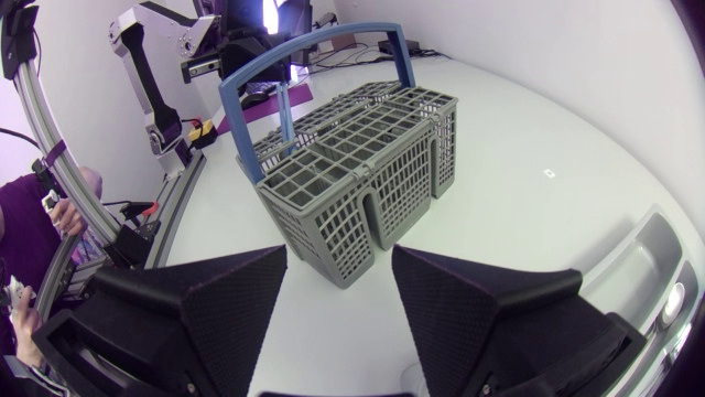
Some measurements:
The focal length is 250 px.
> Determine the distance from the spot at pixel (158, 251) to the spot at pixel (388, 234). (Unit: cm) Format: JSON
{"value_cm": 35.8}
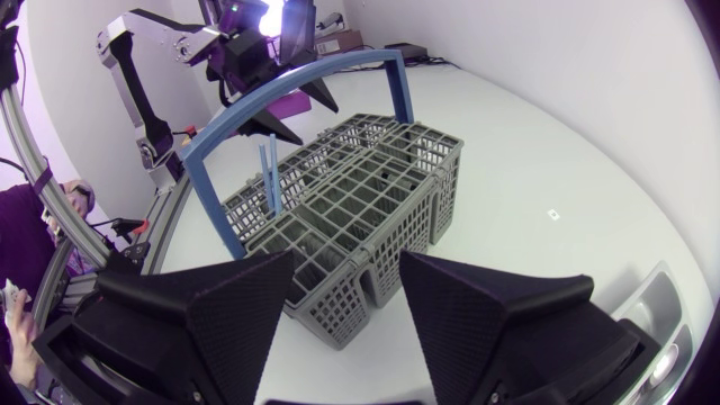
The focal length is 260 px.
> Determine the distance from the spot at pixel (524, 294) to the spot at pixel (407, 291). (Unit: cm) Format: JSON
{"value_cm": 6.7}
